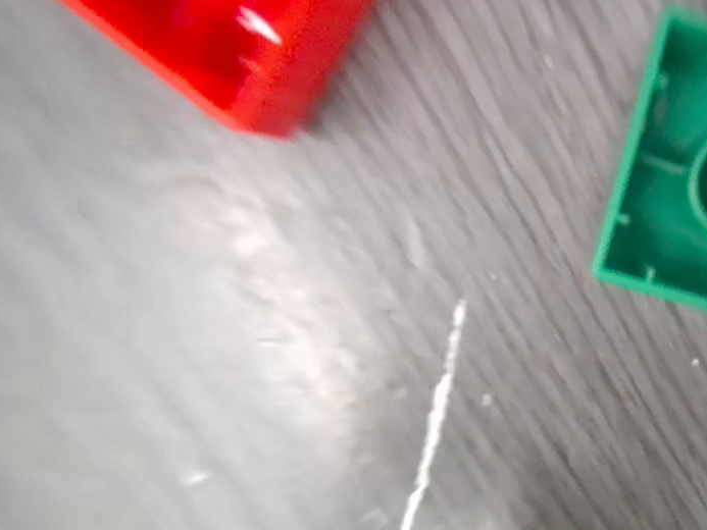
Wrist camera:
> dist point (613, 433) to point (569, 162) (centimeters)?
4.3 cm
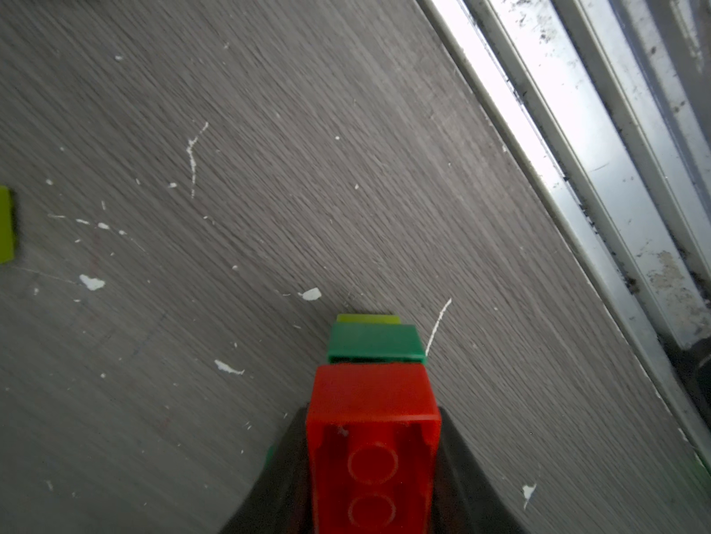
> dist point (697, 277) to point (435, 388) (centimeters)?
15.2 cm
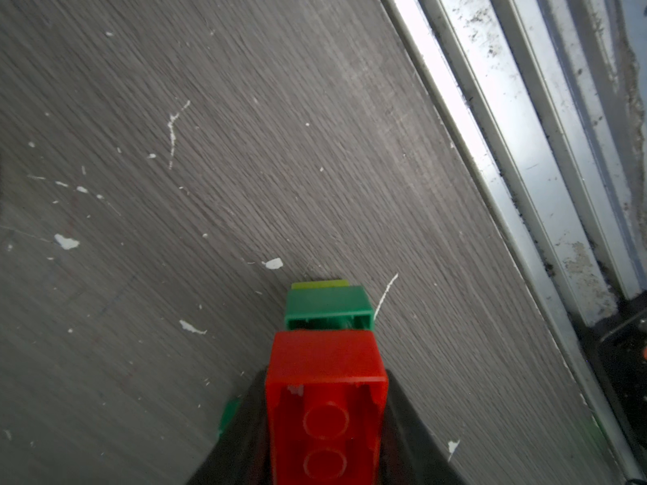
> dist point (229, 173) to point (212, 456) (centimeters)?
11.1 cm
